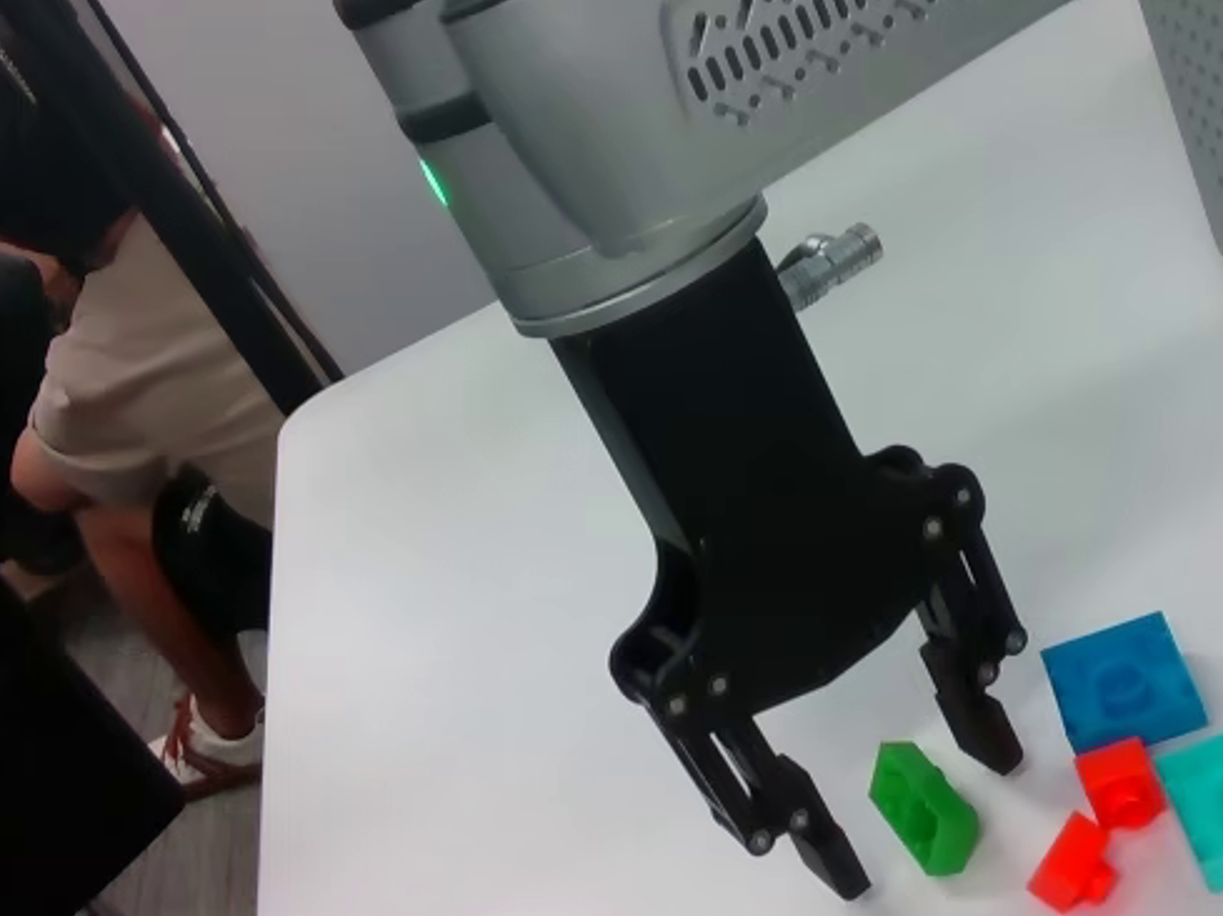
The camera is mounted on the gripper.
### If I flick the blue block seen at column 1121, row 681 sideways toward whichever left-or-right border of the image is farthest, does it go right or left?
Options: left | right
left

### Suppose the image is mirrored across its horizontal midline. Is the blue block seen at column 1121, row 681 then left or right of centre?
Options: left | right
right

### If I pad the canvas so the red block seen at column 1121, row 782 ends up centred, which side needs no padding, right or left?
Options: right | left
left

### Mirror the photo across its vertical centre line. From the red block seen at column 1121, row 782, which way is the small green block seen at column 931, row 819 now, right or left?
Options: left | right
right

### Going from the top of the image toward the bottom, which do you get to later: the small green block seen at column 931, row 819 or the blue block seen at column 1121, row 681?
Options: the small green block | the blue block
the small green block

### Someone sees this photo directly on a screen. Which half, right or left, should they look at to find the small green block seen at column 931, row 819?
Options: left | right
right

